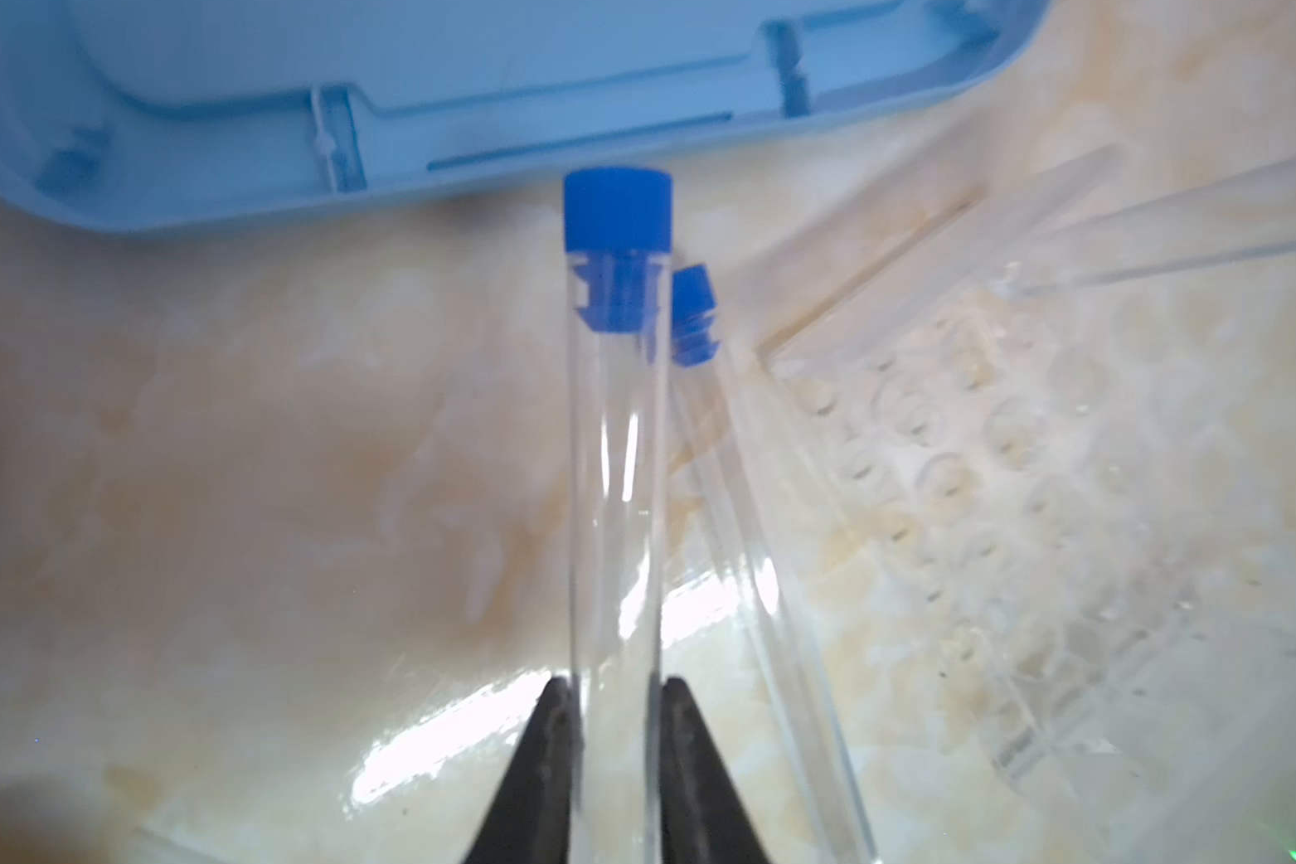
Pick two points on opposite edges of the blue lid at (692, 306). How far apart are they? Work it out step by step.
Actual size ≈ 2.2 cm
Edges: (690, 266), (696, 364)
Apparent size = sqrt((696 - 690)^2 + (364 - 266)^2) = 98 px
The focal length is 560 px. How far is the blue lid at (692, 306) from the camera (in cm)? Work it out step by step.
Depth = focal length * actual size / apparent size = 560 * 2.2 / 98 = 12.6 cm
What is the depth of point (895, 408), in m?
0.147
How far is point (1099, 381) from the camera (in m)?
0.156
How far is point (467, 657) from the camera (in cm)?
13.2
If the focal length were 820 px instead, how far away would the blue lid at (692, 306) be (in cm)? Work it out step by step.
Depth = focal length * actual size / apparent size = 820 * 2.2 / 98 = 18.4 cm
